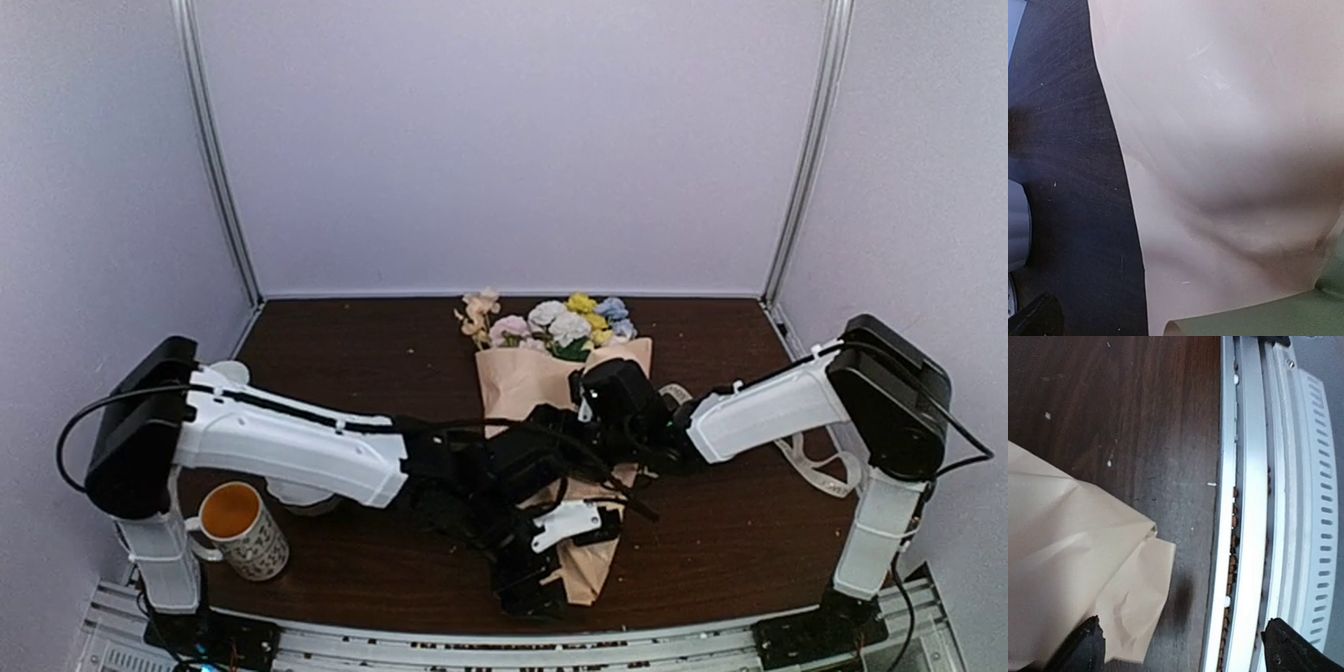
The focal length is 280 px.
3D distance between the spot at pixel 1106,88 and the spot at pixel 1155,148 (centimetres):
8.4
the spot at pixel 1244,154 depth (centimetres):
13.0
the spot at pixel 1155,148-to-spot at pixel 1106,88 depth gap (centimetres):
4.7
relative depth the spot at pixel 1150,227 wrt the spot at pixel 1288,251 (centimetres):
5.9
the spot at pixel 1316,70 depth estimate (centimetres):
11.0
the spot at pixel 1239,201 z distance from camera (centimetres):
13.1
distance between the spot at pixel 1244,154 and the spot at pixel 1288,251 (centimetres):
4.8
